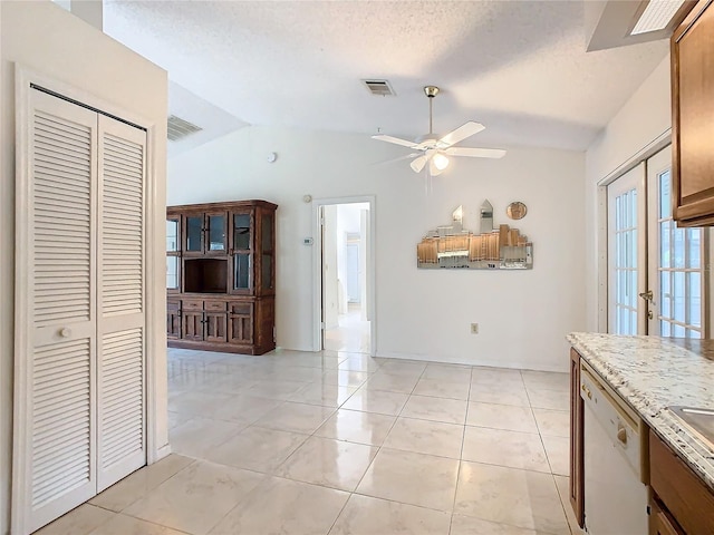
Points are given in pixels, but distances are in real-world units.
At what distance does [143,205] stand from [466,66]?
7.10 feet

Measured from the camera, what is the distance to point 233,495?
1928 mm

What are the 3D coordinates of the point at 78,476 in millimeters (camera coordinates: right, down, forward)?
(-1356, 1019, 1834)

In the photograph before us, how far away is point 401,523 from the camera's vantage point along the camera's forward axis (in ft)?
5.64

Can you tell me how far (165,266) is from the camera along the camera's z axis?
2.38 metres

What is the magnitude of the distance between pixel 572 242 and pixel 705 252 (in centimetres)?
228

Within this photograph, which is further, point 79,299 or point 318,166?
point 318,166

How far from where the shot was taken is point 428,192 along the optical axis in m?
4.45

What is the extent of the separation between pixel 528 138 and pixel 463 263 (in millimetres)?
1456

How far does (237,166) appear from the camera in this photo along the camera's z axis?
5320 mm

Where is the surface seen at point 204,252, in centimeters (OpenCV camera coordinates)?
(-205, -20, 506)

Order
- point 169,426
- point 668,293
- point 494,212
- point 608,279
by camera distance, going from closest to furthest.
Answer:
point 668,293 < point 169,426 < point 608,279 < point 494,212

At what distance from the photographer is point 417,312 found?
14.8 feet

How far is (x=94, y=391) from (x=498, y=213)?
3.91 meters

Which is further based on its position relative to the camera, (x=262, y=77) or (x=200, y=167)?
(x=200, y=167)

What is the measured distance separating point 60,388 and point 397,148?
387 centimetres

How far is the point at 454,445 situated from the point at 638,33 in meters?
2.34

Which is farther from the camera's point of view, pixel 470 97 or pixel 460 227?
pixel 460 227

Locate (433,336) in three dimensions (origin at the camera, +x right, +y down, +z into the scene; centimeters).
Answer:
(91, 82, 447)

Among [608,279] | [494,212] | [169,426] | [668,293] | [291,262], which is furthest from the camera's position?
[291,262]

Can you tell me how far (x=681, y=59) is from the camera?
138cm

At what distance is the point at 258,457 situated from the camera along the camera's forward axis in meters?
2.29

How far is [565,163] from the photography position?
4.00 m
